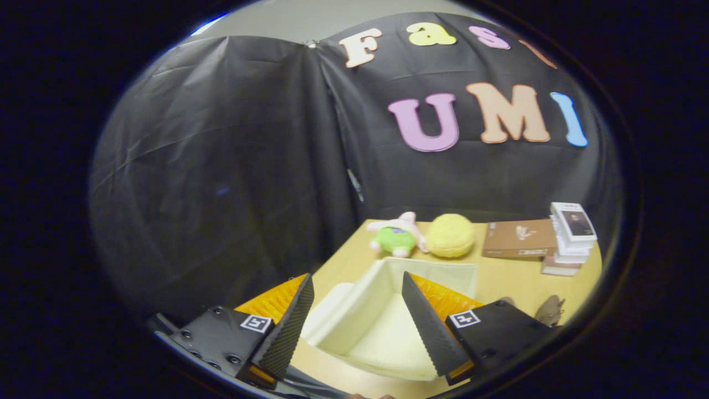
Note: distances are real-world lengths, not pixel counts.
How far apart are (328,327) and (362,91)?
1149 mm

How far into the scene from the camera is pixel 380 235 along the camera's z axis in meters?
0.606

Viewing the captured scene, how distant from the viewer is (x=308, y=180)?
2.631ft

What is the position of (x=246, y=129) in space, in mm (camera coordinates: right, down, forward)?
(-420, -325, 519)

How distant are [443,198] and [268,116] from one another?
95.1cm

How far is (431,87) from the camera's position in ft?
2.110

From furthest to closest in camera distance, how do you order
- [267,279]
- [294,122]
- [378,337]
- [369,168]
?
1. [369,168]
2. [294,122]
3. [267,279]
4. [378,337]

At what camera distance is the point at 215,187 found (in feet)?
1.449

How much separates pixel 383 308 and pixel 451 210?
0.731 metres

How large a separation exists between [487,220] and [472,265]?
69.9cm

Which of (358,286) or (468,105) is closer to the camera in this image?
(358,286)

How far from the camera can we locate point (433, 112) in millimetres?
712

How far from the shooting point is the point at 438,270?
0.317m

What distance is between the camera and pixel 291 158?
28.08 inches

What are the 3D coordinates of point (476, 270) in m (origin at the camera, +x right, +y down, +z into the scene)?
(0.213, 0.135, 0.265)

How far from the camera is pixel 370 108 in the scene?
87.0 centimetres

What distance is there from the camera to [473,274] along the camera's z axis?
265 millimetres

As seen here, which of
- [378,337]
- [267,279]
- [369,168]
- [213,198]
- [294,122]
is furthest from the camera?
[369,168]

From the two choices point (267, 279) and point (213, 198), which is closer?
point (213, 198)

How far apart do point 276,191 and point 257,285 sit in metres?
0.421

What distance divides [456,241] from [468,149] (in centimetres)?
53.9

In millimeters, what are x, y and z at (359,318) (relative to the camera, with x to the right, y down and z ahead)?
(-1, 248, 290)

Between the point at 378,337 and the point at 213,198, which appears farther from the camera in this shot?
the point at 213,198
